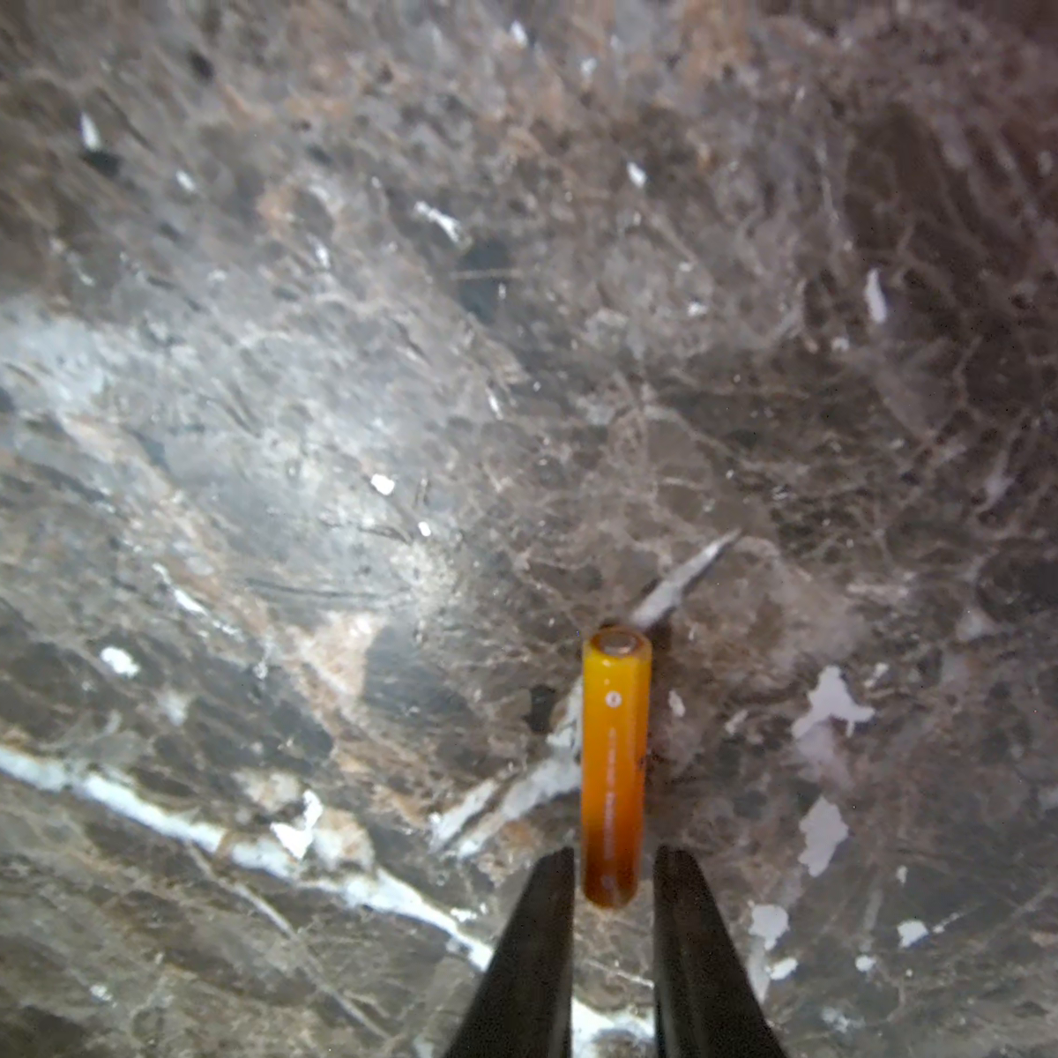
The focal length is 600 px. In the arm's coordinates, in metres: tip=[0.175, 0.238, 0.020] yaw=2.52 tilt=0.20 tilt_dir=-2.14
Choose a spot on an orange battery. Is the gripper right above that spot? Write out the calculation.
Orange battery: pixel (619, 651)
Spot straight below the gripper: (602, 876)
Offset right in the image ≈ 0.003 m
Offset up in the image ≈ 0.037 m
Image right, in the arm's axes = (cos(yaw), sin(yaw)) = (cos(2.52), sin(2.52)) = (-0.813, 0.582)
Image up, in the arm's axes = (-sin(yaw), cos(yaw)) = (-0.582, -0.813)
Move = offset right × image right + offset up × image up = 0.003 × (-0.813, 0.582) + 0.037 × (-0.582, -0.813) = (-0.024, -0.028) m
Target = tip + move = (0.175, 0.238) + (-0.024, -0.028) = (0.151, 0.210) m
Length of the move = √((-0.024)² + (-0.028)²) = 0.037 m
Lined up (within 0.02 m)? 0.037 ≥ 0.02, so no
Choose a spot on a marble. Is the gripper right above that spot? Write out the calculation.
Marble: pixel (201, 266)
Spot straight below the gripper: (602, 876)
Offset right in the image ≈ -0.053 m
Offset up in the image ≈ 0.086 m
Image right, in the arm's axes = (cos(yaw), sin(yaw)) = (cos(2.52), sin(2.52)) = (-0.813, 0.582)
Image up, in the arm's axes = (-sin(yaw), cos(yaw)) = (-0.582, -0.813)
Move = offset right × image right + offset up × image up = -0.053 × (-0.813, 0.582) + 0.086 × (-0.582, -0.813) = (-0.007, -0.101) m
Target = tip + move = (0.175, 0.238) + (-0.007, -0.101) = (0.168, 0.137) m
Length of the move = √((-0.007)² + (-0.101)²) = 0.101 m
Lined up (within 0.02 m)? 0.101 ≥ 0.02, so no
